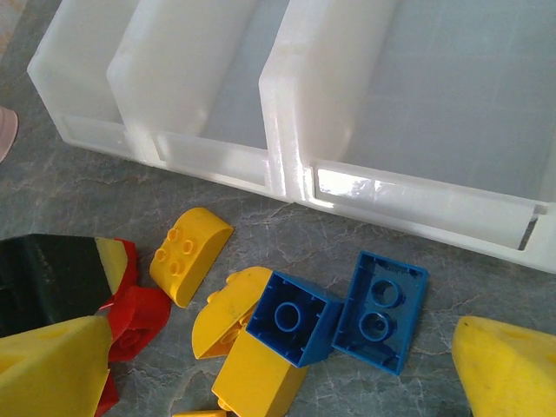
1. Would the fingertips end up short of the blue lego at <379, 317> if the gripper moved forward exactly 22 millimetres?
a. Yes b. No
a
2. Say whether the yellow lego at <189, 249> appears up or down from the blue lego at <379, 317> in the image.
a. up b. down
a
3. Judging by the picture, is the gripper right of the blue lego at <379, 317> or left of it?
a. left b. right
a
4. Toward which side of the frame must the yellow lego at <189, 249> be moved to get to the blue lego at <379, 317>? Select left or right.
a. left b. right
b
